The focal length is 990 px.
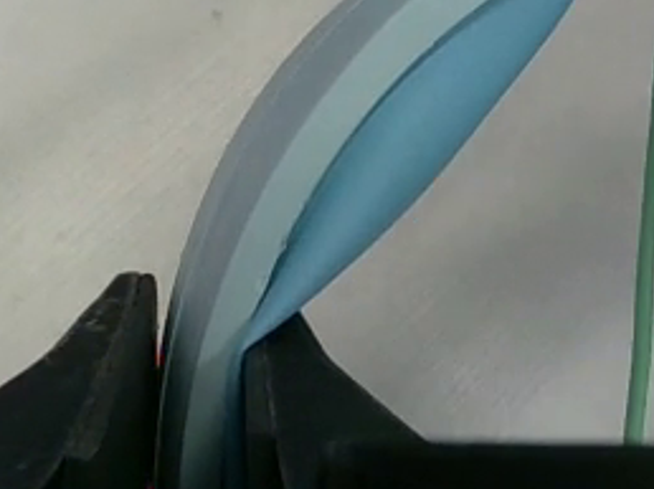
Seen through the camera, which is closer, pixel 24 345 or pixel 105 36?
pixel 24 345

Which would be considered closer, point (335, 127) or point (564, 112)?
point (335, 127)

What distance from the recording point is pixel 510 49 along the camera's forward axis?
0.130 m

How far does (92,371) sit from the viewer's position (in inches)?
4.02

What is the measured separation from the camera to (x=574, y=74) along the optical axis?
1.450ft

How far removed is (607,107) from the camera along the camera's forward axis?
0.443 m

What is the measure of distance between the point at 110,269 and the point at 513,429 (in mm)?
171

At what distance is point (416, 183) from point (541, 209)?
308 millimetres

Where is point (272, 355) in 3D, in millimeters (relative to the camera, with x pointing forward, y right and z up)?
(109, -6, -12)

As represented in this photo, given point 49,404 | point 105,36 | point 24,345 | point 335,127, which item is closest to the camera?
point 49,404

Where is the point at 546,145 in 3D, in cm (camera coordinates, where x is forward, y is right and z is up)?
(43.2, 9.3, 4.3)

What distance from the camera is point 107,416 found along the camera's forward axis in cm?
9.3

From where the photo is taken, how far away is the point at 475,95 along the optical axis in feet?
0.423

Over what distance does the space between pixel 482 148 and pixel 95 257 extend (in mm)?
168

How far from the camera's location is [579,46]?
0.445m

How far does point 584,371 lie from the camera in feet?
1.373

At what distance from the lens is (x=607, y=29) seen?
45.0 cm

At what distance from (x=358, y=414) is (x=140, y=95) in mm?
314

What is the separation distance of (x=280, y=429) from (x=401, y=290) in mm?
317

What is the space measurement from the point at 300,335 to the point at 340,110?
27 mm

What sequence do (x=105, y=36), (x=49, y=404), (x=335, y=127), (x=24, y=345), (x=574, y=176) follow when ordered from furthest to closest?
1. (x=574, y=176)
2. (x=105, y=36)
3. (x=24, y=345)
4. (x=335, y=127)
5. (x=49, y=404)

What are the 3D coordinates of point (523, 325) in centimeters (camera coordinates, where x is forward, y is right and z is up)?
(41.5, 7.9, -3.3)
